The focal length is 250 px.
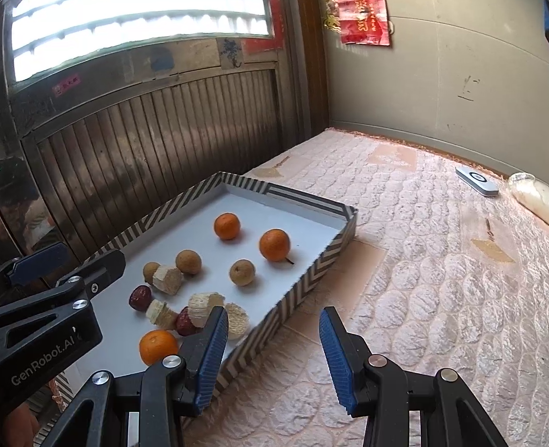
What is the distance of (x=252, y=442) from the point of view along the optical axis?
0.379 ft

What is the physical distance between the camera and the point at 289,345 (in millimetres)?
178

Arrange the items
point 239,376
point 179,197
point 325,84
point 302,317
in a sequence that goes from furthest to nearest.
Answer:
point 325,84 → point 179,197 → point 302,317 → point 239,376

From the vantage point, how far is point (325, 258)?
21.6 cm

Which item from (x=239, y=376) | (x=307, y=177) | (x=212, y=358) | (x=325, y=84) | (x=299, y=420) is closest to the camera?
(x=212, y=358)

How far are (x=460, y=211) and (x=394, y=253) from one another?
0.568 feet

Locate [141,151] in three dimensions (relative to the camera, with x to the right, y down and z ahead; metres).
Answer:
(-0.234, -0.134, 0.383)

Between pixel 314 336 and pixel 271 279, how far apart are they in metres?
0.074

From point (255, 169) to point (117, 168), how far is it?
0.832ft

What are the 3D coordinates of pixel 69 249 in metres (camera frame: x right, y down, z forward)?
(-0.329, 0.031, 0.297)

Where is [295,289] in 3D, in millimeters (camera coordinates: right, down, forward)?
(16, 50, 186)

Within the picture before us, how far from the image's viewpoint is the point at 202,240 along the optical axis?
29.7 cm

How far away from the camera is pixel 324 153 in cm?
50.6

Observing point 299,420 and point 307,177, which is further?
point 307,177

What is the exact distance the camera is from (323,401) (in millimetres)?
137

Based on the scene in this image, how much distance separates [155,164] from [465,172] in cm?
59.6

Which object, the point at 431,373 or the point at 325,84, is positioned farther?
the point at 325,84

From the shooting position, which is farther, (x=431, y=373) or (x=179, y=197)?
(x=179, y=197)

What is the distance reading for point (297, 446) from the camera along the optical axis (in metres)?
0.111

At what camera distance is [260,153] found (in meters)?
0.660

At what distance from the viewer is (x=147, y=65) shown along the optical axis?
32.5 cm

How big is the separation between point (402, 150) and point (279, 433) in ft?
1.873

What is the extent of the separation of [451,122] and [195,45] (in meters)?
0.715
